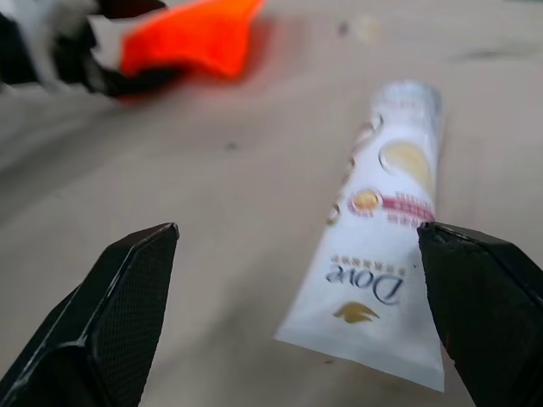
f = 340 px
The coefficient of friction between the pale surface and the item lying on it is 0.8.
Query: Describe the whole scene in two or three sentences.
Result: Two black gripper fingers reach in from the bottom corners towards a white Dove tube lying on a pale surface. In the blurry top left, there is a bright orange item next to something black and grey.
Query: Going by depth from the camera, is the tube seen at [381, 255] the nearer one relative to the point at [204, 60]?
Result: Yes
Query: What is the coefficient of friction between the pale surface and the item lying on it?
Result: It is 0.8.
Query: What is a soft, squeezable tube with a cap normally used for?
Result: It is normally used for holding and dispensing a cream, gel or cleanser.
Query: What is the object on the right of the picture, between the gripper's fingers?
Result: It is a white Dove tube.
